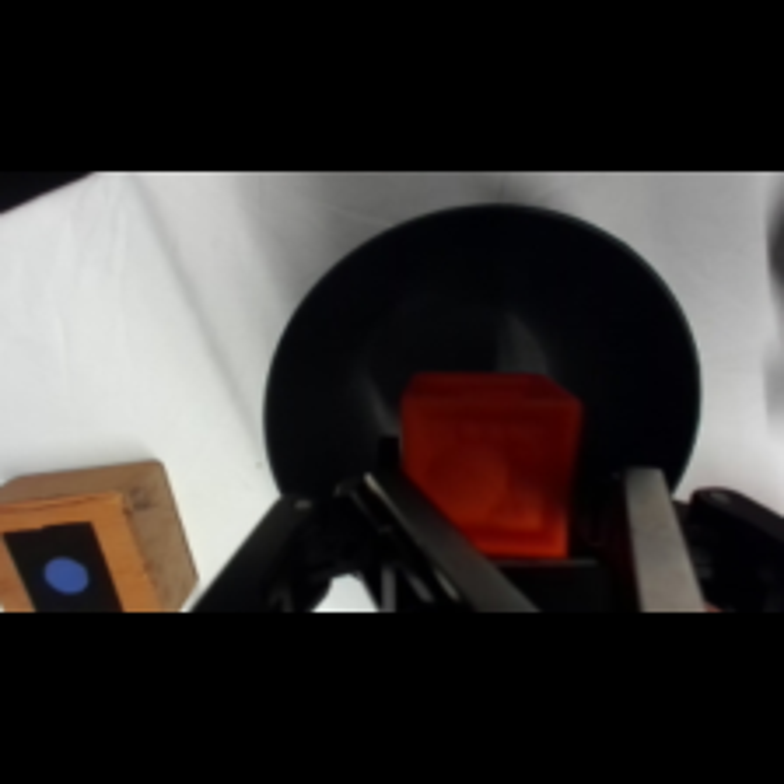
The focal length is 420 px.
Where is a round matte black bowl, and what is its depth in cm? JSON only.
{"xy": [477, 288], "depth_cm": 20.9}
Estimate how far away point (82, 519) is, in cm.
21.4
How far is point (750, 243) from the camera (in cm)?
20.7
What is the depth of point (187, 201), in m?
0.204
